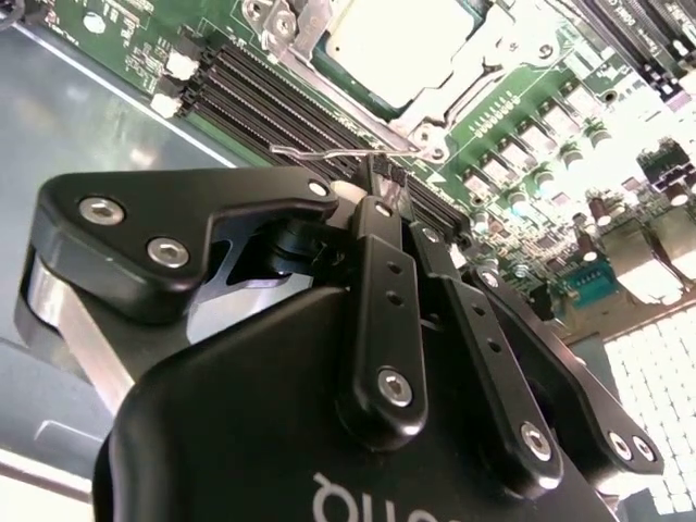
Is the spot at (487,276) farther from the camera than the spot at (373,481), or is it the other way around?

The spot at (487,276) is more distant.

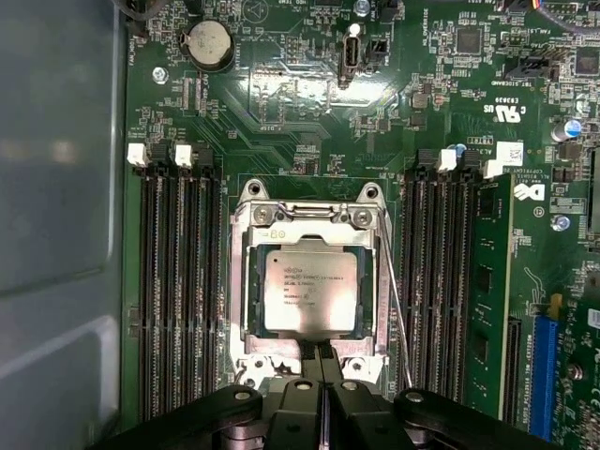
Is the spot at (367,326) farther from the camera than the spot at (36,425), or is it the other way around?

The spot at (367,326) is more distant.

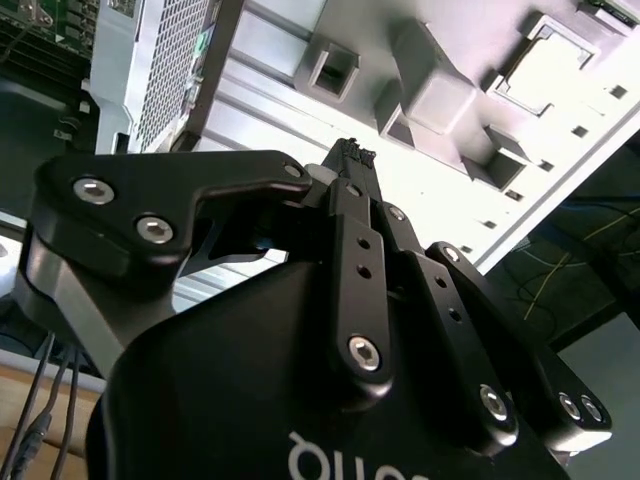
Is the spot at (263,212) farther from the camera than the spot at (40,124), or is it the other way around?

The spot at (40,124) is more distant.

